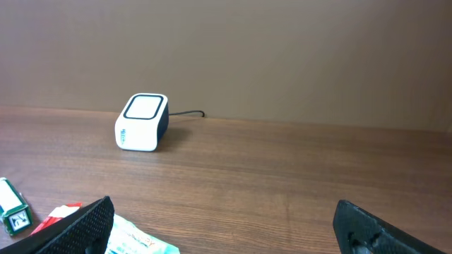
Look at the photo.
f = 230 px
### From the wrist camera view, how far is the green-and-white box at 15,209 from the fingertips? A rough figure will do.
33 centimetres.

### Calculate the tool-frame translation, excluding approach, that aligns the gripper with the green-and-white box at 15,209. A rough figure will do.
Left 26 centimetres, down 14 centimetres.

